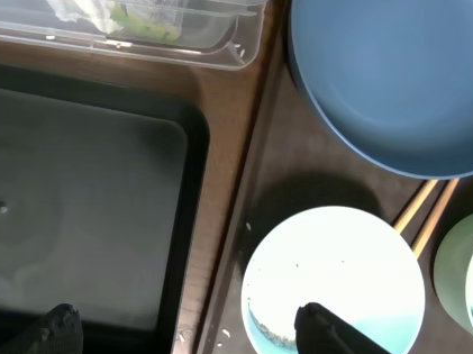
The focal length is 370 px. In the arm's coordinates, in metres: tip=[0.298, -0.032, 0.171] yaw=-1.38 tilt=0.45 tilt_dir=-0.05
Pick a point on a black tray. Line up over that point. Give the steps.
Black tray: at (15, 174)
Where the gripper would land: (156, 234)
Gap right in the image ~ -0.105 m
Gap up in the image ~ 0.044 m
Image right, in the arm's axes = (cos(yaw), sin(yaw)) = (cos(-1.38), sin(-1.38)) = (0.190, -0.982)
Image up, in the arm's axes = (-sin(yaw), cos(yaw)) = (0.982, 0.190)
Move = gap right * image right + gap up * image up = -0.105 * (0.190, -0.982) + 0.044 * (0.982, 0.190) = (0.023, 0.111) m
Goal = tip + move = (0.298, -0.032) + (0.023, 0.111) = (0.321, 0.079) m
Distance to move = sqrt(0.023**2 + 0.111**2) = 0.113 m
Lined up to begin with (within 0.02 m)? 0.113 >= 0.02, so no
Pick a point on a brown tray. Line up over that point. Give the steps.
Brown tray: at (307, 172)
Where the gripper would land: (156, 234)
Gap right in the image ~ 0.116 m
Gap up in the image ~ 0.048 m
Image right, in the arm's axes = (cos(yaw), sin(yaw)) = (cos(-1.38), sin(-1.38)) = (0.190, -0.982)
Image up, in the arm's axes = (-sin(yaw), cos(yaw)) = (0.982, 0.190)
Move = gap right * image right + gap up * image up = 0.116 * (0.190, -0.982) + 0.048 * (0.982, 0.190) = (0.069, -0.105) m
Goal = tip + move = (0.298, -0.032) + (0.069, -0.105) = (0.367, -0.137) m
Distance to move = sqrt(0.069**2 + (-0.105)**2) = 0.126 m
Lined up to begin with (within 0.02 m)? 0.126 >= 0.02, so no
